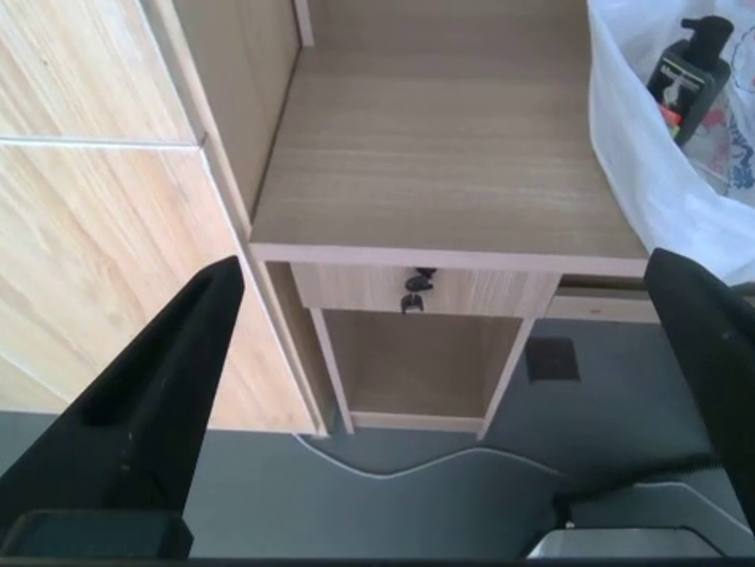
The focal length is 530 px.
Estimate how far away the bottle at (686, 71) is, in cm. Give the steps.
Actual size: about 6.2 cm
Edges: (662, 57), (717, 91)
Size in the image = sqrt((717 - 662)^2 + (91 - 57)^2) = 65 px
Distance from the camera = focal length * actual size / size in the image = 530 * 6.2 / 65 = 50.6 cm
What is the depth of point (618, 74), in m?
0.49
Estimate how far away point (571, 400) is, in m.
1.17
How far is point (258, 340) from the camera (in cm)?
70.5
